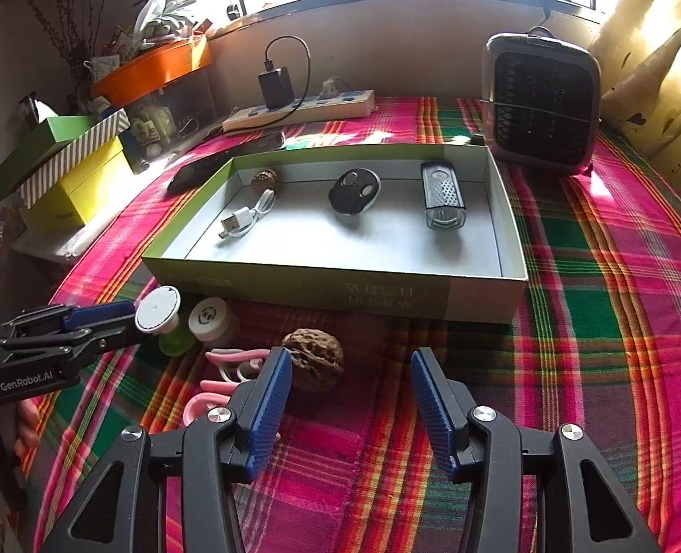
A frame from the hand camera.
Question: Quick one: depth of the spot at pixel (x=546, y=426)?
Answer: 10.7 cm

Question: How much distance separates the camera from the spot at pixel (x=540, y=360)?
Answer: 13.0 cm

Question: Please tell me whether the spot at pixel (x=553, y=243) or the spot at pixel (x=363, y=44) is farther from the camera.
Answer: the spot at pixel (x=363, y=44)

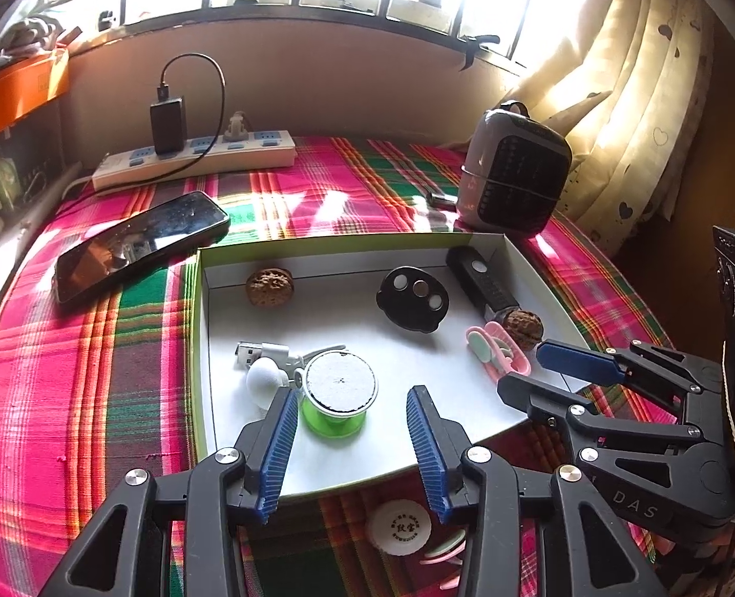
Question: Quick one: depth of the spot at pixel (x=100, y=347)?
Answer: 14.8 cm

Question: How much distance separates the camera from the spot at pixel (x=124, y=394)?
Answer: 13.4 cm

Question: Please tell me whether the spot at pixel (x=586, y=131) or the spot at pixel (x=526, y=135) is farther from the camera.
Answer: the spot at pixel (x=586, y=131)

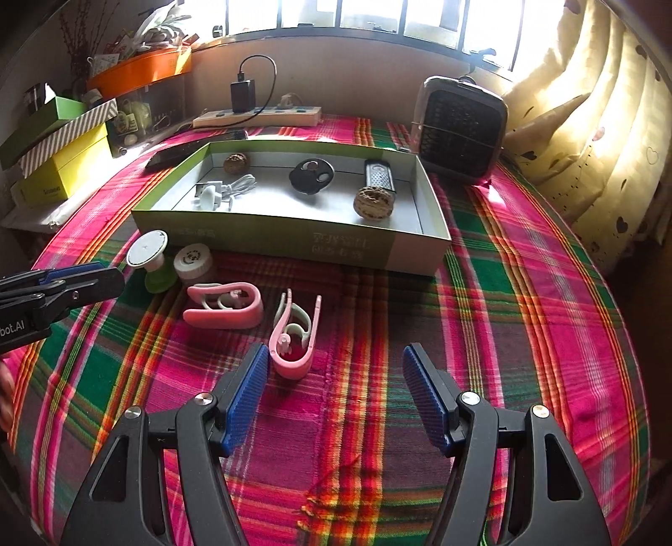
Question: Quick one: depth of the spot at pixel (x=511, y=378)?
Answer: 12.9 cm

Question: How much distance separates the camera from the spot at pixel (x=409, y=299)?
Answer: 16.6 cm

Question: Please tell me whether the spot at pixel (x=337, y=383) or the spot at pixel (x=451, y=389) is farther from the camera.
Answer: the spot at pixel (x=337, y=383)

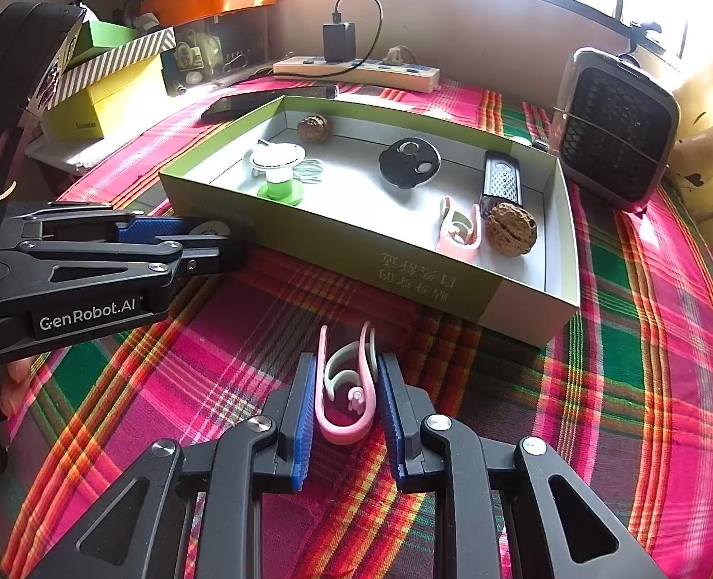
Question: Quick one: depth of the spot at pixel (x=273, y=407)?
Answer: 8.7 cm

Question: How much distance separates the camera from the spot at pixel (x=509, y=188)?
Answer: 17.6 cm

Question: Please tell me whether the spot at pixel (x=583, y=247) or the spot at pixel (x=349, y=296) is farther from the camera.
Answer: the spot at pixel (x=583, y=247)

